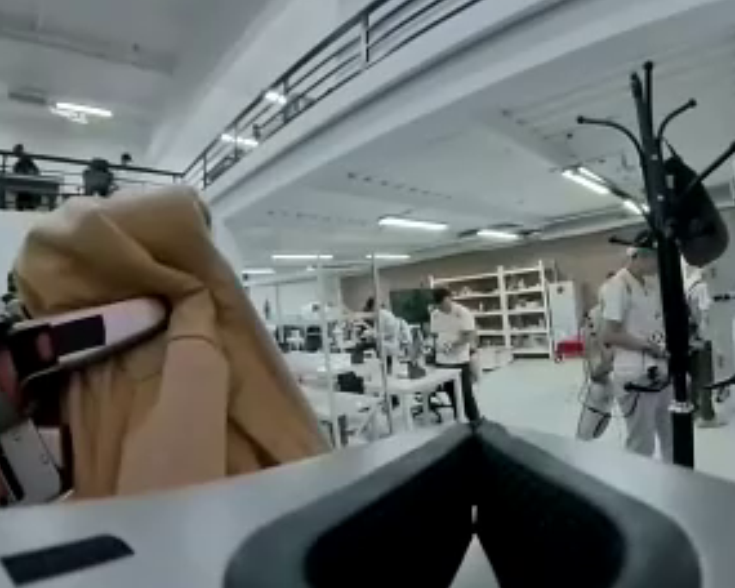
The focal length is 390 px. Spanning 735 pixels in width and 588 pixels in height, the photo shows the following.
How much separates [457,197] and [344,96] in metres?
2.60

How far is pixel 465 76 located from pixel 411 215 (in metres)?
3.10

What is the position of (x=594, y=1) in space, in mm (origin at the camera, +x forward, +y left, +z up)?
(1246, -968, 1335)

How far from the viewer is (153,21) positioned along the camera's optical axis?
16.149 ft

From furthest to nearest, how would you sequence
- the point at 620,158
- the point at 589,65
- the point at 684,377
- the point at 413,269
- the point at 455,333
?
the point at 413,269
the point at 455,333
the point at 620,158
the point at 589,65
the point at 684,377

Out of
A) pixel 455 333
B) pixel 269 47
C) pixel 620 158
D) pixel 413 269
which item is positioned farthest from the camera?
pixel 413 269

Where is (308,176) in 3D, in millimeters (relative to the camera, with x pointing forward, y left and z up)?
(3216, 517, 956)

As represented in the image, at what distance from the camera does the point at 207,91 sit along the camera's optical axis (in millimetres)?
6233

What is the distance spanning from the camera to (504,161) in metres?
3.56

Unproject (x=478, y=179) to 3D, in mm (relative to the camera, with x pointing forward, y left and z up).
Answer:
(4128, -1220, 1292)

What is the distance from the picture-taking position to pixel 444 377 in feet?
12.07

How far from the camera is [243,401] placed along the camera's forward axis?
26.0 cm

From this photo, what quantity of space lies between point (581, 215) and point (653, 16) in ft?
15.88

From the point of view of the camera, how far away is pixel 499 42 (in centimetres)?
167.0

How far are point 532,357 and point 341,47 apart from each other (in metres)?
5.10

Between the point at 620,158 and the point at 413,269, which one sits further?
the point at 413,269

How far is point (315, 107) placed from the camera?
2853 millimetres

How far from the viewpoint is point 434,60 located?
6.412 ft

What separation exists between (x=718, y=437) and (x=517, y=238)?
3942 millimetres

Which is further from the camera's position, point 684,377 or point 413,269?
point 413,269

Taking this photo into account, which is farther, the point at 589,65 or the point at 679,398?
the point at 589,65

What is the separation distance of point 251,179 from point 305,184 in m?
0.85

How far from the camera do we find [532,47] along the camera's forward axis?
152.9cm
